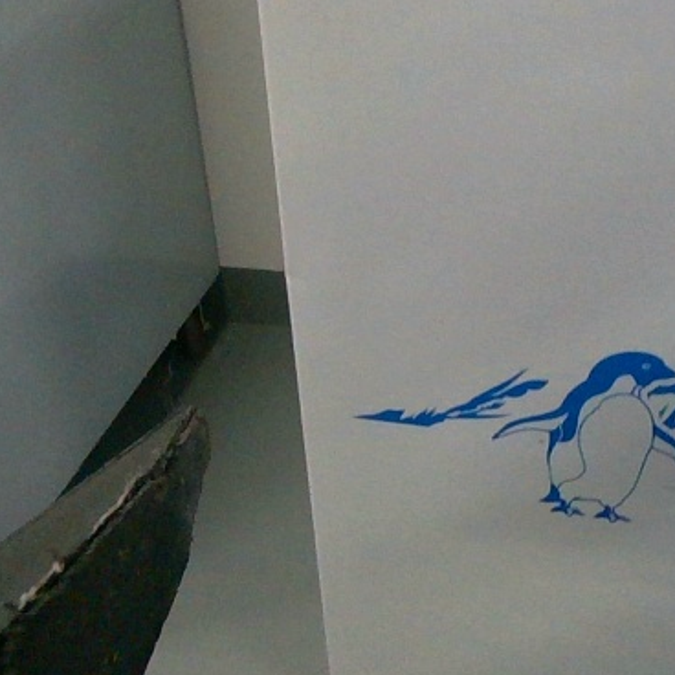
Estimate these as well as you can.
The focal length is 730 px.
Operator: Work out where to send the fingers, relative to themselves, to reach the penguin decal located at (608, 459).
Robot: Right: 9.2 cm, down: 22.7 cm, forward: 23.7 cm
